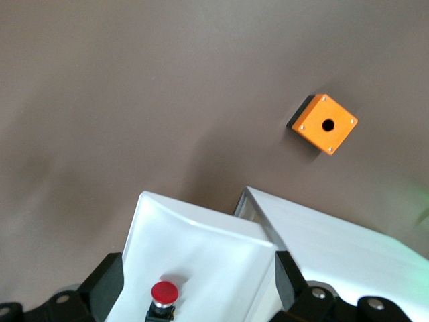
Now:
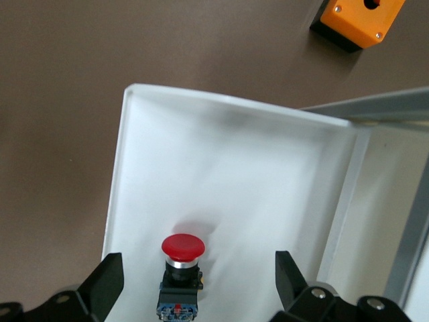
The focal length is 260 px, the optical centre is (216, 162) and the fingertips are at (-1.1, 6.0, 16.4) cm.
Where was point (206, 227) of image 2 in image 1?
[181, 278]
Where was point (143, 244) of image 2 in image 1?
[139, 283]
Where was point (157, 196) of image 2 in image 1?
[153, 256]
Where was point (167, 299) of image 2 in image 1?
out of view
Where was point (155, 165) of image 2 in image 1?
[154, 238]
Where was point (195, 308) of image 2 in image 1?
out of view
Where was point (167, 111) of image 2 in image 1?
[166, 207]
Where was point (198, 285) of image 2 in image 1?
[170, 317]
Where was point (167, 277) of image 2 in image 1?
[151, 310]
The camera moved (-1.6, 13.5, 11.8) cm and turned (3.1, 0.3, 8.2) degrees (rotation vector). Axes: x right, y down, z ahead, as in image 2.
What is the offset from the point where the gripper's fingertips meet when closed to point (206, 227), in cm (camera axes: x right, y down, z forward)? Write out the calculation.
In image 1: (181, 278)
Lens distortion: small
With the camera's turn undone = (181, 278) rotated by (-3.1, -0.3, -8.2) degrees = (197, 299)
Parallax in y = 299 - 227 = 72 px
Pixels from centre = 299 - 162 = 137 px
Depth = (focal length × move down - pixels from centre × move ahead) / parallax = (260 × 13.5 - 137 × 11.8) / 72 = (3510 - 1616.6) / 72 = 1893.4 / 72 = 26.3 cm
Right of the camera = (x - centre x) × depth / focal length = (206 - 216) × 26.3 / 260 = -1.0 cm
Down from the camera = (y - centre y) × depth / focal length = (227 - 162) × 26.3 / 260 = 6.6 cm
From the fingertips = (right, down, depth) - fingertips = (-1.0, 6.6, 26.3) - (-1.1, 6.0, 16.4) = (0.1, 0.6, 9.9) cm
If I closed now, would that point be between the fingertips? no
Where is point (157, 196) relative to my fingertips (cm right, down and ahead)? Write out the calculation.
In image 1: (153, 256)
Lens distortion: small
With the camera's turn undone = (153, 256) rotated by (-3.1, -0.3, -8.2) degrees = (166, 281)
Parallax in y = 281 - 196 = 85 px
Pixels from centre = 281 - 162 = 119 px
Depth = (focal length × move down - pixels from centre × move ahead) / parallax = (260 × 13.5 - 119 × 11.8) / 85 = (3510 - 1404.2) / 85 = 2105.8 / 85 = 24.8 cm
Right of the camera = (x - centre x) × depth / focal length = (157 - 216) × 24.8 / 260 = -5.6 cm
Down from the camera = (y - centre y) × depth / focal length = (196 - 162) × 24.8 / 260 = 3.2 cm
From the fingertips = (right, down, depth) - fingertips = (-5.6, 3.2, 24.8) - (-1.1, 6.0, 16.4) = (-4.5, -2.8, 8.4) cm
If I closed now, would that point be between the fingertips? no
